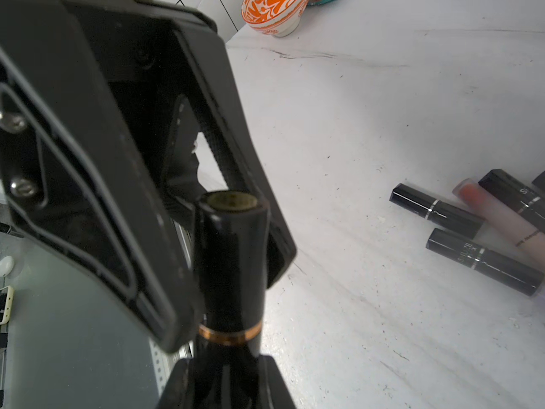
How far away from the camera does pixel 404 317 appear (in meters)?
0.295

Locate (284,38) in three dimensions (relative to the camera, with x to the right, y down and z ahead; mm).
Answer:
(15, -265, 502)

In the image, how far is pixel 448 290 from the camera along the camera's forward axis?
291 mm

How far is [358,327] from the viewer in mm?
305

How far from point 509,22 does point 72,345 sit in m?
0.747

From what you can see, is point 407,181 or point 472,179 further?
point 407,181

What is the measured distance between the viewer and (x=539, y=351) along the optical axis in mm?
257

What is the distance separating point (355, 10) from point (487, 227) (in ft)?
1.117

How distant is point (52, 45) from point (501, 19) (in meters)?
0.457

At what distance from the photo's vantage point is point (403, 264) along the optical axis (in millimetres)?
311

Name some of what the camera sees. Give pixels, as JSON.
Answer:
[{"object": "lipstick", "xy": [232, 290]}]

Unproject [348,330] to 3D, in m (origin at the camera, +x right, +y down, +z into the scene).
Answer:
(0.075, 0.122, 0.307)

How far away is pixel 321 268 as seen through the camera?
13.36 inches

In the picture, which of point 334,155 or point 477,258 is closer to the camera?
point 477,258

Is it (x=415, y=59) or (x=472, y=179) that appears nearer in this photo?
(x=472, y=179)

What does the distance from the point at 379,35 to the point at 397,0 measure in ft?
0.179

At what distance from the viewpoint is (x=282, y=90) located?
461 mm

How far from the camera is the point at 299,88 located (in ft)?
1.473
